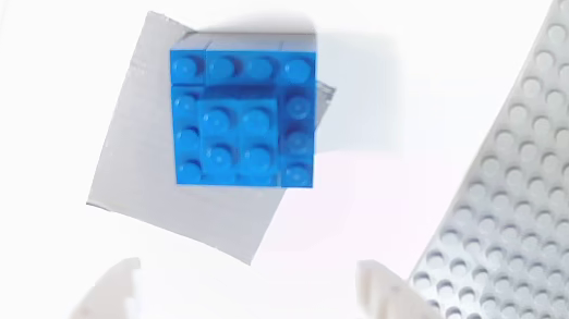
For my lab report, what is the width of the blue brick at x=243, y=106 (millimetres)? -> 32
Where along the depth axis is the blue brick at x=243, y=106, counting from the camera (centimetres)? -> 12.4
